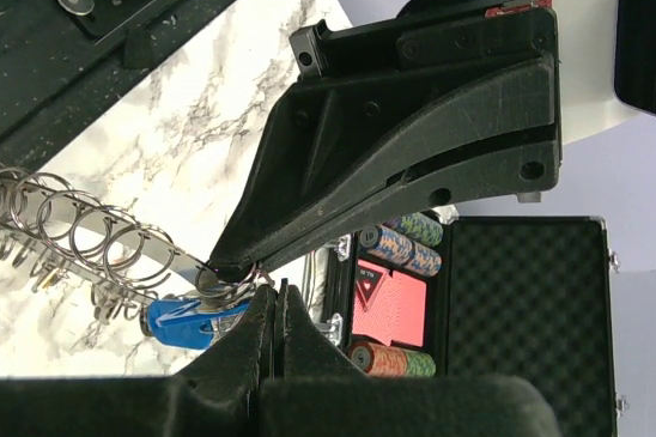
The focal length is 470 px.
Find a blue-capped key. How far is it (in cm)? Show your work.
Pixel: (177, 321)
Edges: (196, 299), (196, 349)
Apparent size = 349 − 299 = 50 px
Real size ≈ 1.9 cm
Depth = focal length × real size / apparent size = 470 × 1.9 / 50 = 17.9 cm
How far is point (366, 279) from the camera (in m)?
0.569
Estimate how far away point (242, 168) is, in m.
0.482
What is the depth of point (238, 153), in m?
0.482
